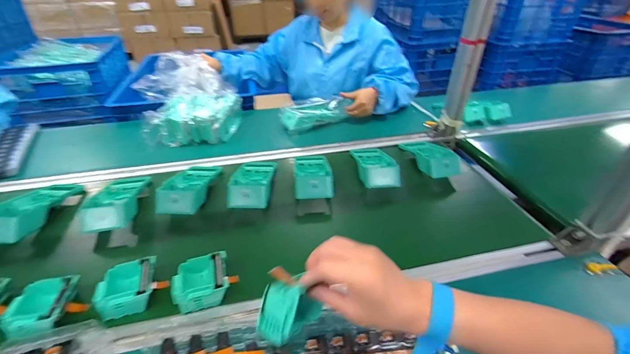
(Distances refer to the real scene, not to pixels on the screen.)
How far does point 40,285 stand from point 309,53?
1064 millimetres

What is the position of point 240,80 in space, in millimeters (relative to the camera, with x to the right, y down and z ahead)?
(-294, -381, 1232)

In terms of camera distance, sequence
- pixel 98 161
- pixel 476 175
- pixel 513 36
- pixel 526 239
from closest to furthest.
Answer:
pixel 526 239 < pixel 476 175 < pixel 98 161 < pixel 513 36

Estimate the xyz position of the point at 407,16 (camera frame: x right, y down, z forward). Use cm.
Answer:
(59.7, -104.0, 201.4)

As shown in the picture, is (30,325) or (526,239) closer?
(30,325)

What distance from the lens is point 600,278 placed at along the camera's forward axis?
0.53 metres

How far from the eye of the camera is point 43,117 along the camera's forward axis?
5.086ft

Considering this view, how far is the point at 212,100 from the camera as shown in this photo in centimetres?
96.0

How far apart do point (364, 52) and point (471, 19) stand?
0.40 metres

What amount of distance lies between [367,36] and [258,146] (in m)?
0.56

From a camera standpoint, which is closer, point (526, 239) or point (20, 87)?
point (526, 239)

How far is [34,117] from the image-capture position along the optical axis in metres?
1.53

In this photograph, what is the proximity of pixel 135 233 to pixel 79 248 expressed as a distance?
9.2cm

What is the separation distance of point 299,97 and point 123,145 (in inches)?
27.21

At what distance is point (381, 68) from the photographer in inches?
45.08

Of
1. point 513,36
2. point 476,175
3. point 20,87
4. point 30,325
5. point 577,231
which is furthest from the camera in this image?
point 513,36

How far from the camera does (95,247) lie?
584 mm

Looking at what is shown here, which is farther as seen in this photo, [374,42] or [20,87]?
[20,87]

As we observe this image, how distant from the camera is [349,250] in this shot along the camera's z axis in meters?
0.32

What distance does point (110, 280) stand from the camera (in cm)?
47.6

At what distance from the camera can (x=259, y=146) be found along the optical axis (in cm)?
105.4

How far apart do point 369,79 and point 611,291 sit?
80.9 centimetres

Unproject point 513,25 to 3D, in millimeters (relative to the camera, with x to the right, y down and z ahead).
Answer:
(1284, -985, 2017)
